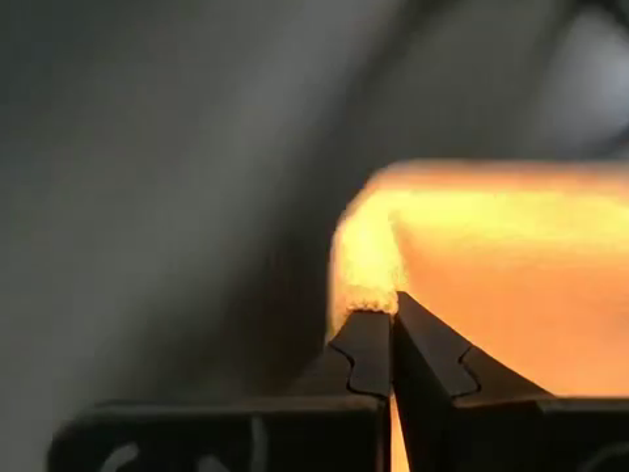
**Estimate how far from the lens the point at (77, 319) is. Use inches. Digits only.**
9.4

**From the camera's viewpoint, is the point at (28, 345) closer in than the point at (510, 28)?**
yes

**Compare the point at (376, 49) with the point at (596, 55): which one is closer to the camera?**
point at (376, 49)

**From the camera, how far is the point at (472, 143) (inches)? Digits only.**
14.0

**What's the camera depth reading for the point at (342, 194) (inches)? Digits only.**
12.0

